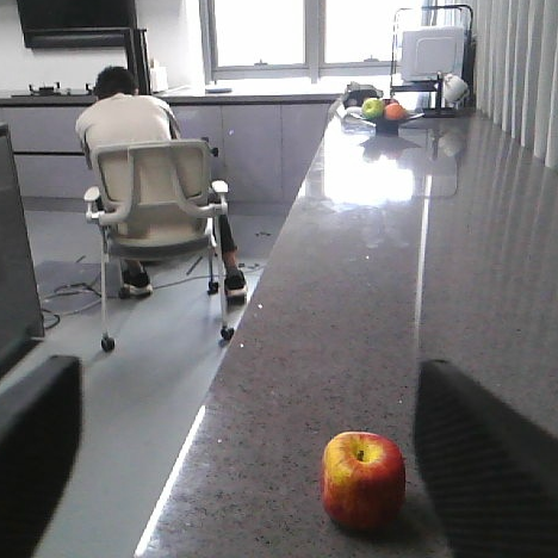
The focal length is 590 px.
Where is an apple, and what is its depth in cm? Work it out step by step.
Position in the image: (361, 479)
Edge pixels: (321, 482), (405, 482)
Size in the image = 405 - 321 = 84 px
Physical size ≈ 6.6 cm
Depth = focal length * physical size / size in the image = 590 * 6.6 / 84 = 46.4 cm
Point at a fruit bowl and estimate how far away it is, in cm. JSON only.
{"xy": [384, 111], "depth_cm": 225.5}
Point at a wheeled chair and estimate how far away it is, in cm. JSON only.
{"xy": [156, 214], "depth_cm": 231.5}
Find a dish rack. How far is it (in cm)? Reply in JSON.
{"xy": [432, 51], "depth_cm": 298.9}
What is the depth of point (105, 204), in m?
2.320
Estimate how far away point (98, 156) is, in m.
2.142
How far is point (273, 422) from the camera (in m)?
0.628
